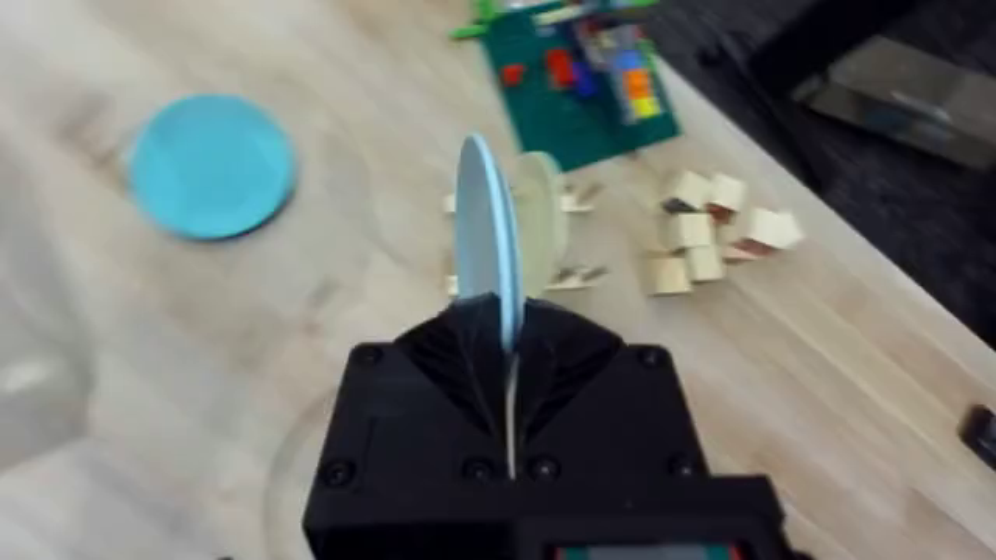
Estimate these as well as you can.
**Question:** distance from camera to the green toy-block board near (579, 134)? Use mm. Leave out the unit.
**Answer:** 523

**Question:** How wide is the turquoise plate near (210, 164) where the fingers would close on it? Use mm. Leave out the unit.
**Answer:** 118

